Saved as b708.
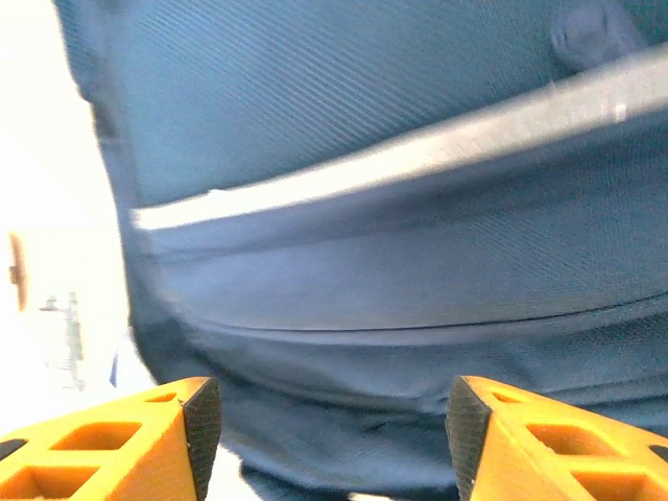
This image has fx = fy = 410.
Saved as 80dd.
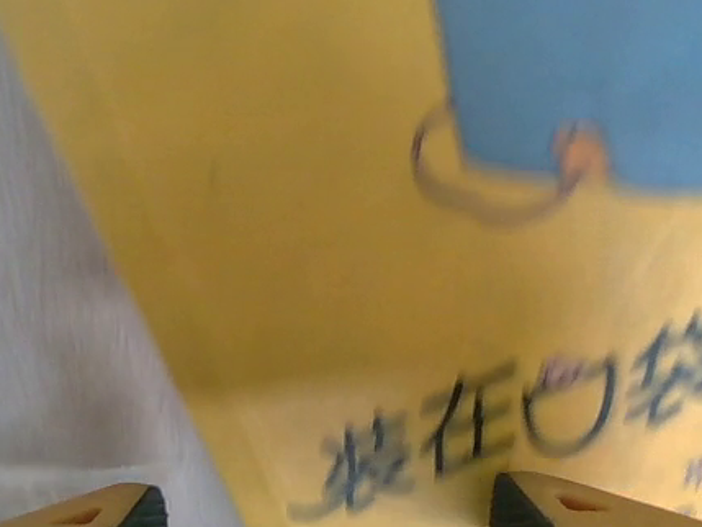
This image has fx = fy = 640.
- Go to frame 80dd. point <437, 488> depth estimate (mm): 95
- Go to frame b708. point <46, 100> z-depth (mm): 334
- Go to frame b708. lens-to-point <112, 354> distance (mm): 309
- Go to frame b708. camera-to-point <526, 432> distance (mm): 67
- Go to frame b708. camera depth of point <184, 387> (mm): 84
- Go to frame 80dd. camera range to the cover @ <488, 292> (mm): 81
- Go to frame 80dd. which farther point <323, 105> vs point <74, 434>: point <74, 434>
